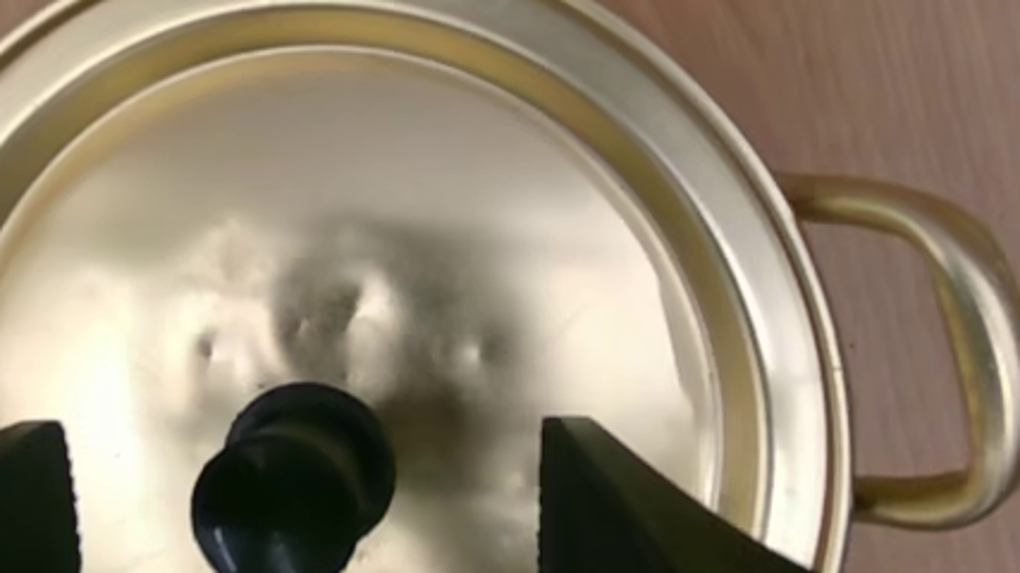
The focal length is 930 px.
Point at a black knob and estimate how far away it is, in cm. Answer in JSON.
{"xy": [297, 488], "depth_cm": 12.5}
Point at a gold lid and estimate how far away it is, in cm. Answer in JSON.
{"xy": [345, 196], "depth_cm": 16.0}
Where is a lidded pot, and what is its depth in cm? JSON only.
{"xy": [963, 340], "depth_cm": 12.3}
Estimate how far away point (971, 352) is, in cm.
12.3
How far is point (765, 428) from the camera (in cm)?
14.7
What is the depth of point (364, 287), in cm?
16.1
